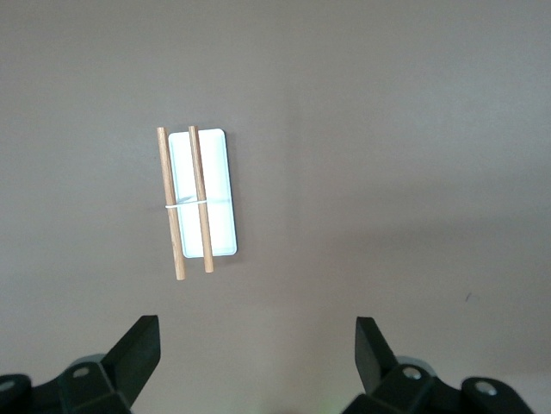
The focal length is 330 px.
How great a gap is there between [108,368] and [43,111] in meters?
0.695

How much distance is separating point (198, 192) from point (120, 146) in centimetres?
22.3

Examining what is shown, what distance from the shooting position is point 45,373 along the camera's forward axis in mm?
715

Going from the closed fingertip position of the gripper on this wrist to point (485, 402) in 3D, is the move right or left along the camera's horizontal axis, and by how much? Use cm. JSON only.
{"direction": "right", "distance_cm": 6.7}

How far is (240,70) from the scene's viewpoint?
60.7cm

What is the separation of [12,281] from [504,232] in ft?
3.251

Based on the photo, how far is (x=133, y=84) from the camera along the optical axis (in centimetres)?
61.9

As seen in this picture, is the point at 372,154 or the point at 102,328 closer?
the point at 372,154

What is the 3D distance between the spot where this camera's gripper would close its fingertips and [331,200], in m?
0.490

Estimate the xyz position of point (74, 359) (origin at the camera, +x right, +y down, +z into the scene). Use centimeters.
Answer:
(-43.6, 31.7, 70.7)

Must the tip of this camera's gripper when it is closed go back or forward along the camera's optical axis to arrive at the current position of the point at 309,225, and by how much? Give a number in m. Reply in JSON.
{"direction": "forward", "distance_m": 0.479}

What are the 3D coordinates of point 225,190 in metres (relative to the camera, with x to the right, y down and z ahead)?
(-0.099, -0.039, 0.636)

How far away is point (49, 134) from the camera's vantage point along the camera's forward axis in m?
0.640

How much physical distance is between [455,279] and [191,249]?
518mm

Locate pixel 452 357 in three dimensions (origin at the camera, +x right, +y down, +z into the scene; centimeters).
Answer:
(35.3, 29.7, 67.1)

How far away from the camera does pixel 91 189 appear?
2.140 ft

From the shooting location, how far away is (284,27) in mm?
593

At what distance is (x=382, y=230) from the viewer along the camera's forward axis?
2.096ft

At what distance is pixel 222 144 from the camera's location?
0.623 meters

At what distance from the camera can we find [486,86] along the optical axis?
59.3cm

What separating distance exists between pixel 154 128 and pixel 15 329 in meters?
0.523

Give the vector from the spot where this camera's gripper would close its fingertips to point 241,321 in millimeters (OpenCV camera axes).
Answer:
(-65, 163, 515)

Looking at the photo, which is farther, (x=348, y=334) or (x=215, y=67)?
(x=348, y=334)

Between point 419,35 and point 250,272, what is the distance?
0.535 m
